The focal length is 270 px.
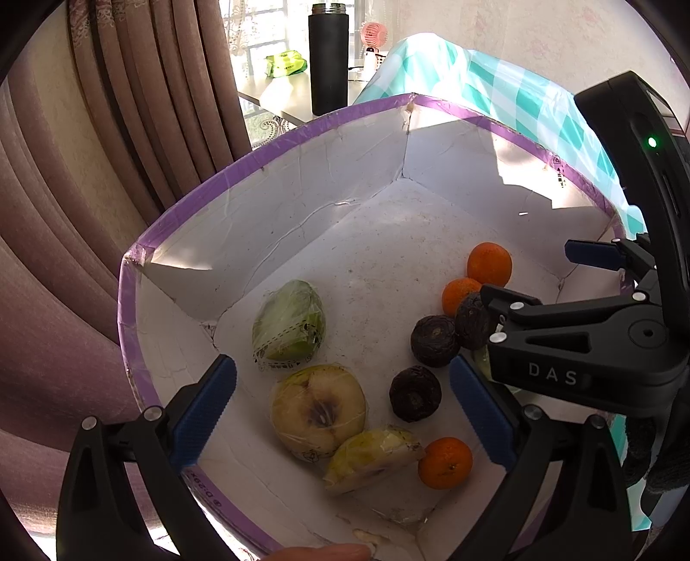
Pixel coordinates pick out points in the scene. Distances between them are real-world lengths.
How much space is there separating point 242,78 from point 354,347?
1.02 meters

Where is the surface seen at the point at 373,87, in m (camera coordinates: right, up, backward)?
(0.032, 0.211, -0.228)

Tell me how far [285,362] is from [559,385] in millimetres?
163

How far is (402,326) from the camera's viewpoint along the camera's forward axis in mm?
217

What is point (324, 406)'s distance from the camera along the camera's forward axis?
0.15 metres

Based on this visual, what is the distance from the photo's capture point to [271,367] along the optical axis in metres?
0.18

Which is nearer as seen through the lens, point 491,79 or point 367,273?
point 367,273

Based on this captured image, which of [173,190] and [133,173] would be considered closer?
[133,173]

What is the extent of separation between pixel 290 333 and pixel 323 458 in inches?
3.56

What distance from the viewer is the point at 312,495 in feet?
0.40

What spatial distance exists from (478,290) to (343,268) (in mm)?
123

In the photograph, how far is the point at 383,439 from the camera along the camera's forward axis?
4.89 inches

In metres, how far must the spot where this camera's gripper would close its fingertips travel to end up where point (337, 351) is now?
0.08

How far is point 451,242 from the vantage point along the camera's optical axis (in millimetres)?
263

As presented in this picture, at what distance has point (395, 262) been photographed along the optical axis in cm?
25.1

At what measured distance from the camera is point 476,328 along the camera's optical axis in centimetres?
16.8

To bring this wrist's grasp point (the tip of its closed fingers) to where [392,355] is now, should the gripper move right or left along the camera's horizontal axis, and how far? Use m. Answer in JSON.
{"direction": "right", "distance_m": 0.038}

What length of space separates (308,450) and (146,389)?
10.3cm

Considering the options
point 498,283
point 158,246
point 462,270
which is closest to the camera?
point 158,246

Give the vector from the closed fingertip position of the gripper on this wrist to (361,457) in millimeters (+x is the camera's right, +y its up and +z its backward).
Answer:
(9, -59, 10)

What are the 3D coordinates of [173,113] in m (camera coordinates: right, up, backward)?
(-0.402, 0.401, -0.432)

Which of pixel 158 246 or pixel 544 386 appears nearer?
pixel 544 386

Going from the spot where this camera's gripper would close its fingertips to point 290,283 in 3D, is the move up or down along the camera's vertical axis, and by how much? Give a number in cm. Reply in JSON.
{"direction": "up", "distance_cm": 3.5}

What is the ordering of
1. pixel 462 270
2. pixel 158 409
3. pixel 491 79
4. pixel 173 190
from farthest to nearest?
pixel 173 190 → pixel 491 79 → pixel 462 270 → pixel 158 409

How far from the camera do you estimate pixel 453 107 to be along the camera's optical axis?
0.21 m

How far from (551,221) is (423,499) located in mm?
282

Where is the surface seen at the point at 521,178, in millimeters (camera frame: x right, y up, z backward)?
(182, 108, -213)
